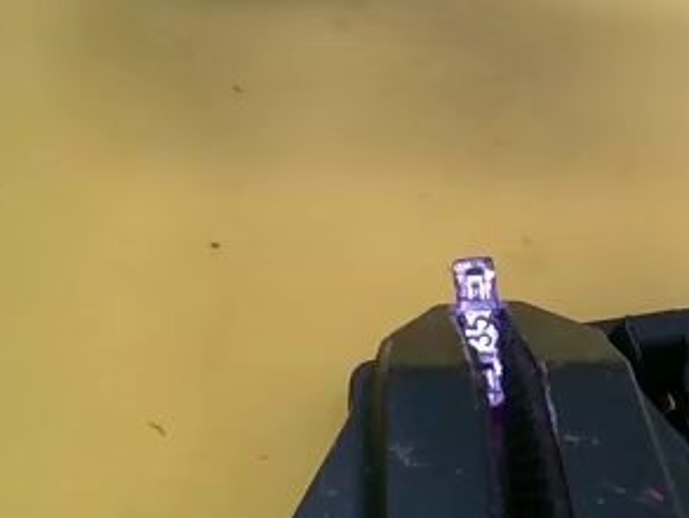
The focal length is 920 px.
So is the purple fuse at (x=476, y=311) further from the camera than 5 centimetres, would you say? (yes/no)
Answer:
Yes
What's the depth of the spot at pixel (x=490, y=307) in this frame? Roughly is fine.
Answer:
Its depth is about 10 centimetres.
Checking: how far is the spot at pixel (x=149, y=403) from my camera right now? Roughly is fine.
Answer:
Estimated at 15 centimetres.
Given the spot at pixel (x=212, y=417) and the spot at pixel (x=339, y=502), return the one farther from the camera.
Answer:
The more distant is the spot at pixel (x=212, y=417).
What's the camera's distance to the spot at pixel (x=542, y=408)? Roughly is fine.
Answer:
Maybe 7 centimetres.
